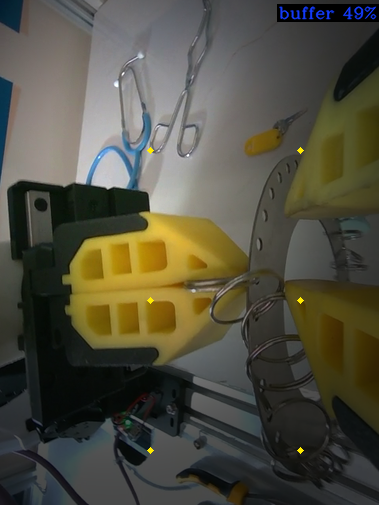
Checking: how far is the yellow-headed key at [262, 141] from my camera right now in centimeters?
34.7
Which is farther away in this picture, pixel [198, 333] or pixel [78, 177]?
pixel [78, 177]
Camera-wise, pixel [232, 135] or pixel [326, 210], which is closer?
pixel [326, 210]
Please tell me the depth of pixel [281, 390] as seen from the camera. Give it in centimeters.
9.6
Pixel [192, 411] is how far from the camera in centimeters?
37.7
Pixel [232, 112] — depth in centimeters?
38.8
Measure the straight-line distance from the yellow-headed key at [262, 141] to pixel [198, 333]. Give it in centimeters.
30.0
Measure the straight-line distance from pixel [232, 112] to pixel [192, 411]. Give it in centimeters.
37.2
